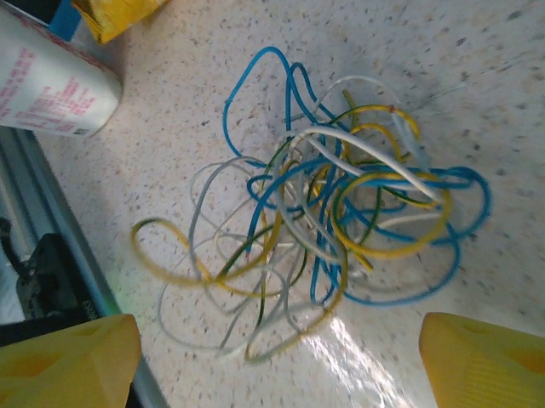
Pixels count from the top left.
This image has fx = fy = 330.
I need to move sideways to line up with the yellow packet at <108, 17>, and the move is 11 centimeters to the left.
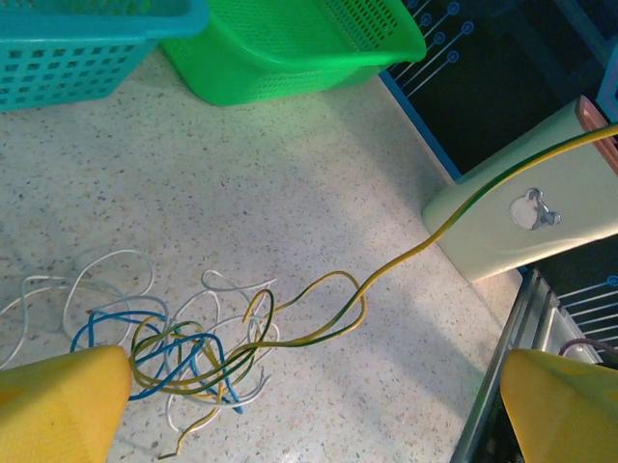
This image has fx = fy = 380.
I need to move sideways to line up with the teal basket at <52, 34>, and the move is 12 centimeters to the left.
